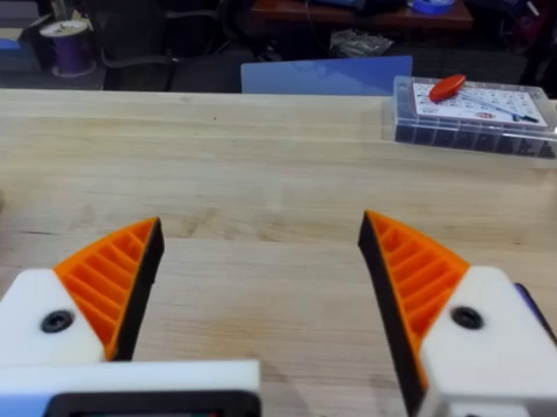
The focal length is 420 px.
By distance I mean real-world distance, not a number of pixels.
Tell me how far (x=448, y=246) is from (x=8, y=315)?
37.0cm

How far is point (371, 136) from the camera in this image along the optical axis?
0.551 m

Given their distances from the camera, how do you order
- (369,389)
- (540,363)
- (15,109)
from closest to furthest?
(540,363) → (369,389) → (15,109)

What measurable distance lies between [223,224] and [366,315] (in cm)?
16.1

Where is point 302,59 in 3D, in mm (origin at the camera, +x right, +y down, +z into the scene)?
(85, -544, 1544)

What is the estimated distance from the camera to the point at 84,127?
21.85 inches

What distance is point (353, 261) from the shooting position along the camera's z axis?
0.384 meters

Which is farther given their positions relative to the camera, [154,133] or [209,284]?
[154,133]

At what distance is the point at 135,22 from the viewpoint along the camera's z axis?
1.600m

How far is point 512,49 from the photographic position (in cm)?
311.9

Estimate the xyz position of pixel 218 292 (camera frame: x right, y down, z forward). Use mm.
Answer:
(-50, 70, 354)

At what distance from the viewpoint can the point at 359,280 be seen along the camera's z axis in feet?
1.208

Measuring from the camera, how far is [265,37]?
2195mm

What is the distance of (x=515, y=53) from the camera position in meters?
3.038

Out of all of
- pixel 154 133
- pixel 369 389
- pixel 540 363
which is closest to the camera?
pixel 540 363

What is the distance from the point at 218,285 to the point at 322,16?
1.197m

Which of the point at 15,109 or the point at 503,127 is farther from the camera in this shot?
the point at 15,109

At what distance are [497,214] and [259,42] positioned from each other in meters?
2.002

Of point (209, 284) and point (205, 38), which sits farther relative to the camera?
point (205, 38)

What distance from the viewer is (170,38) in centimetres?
192.7

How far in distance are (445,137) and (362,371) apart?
0.330 metres

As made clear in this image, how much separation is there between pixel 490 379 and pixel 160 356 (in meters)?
0.256

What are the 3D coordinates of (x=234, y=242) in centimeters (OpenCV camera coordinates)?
(-4.1, 3.2, 39.8)
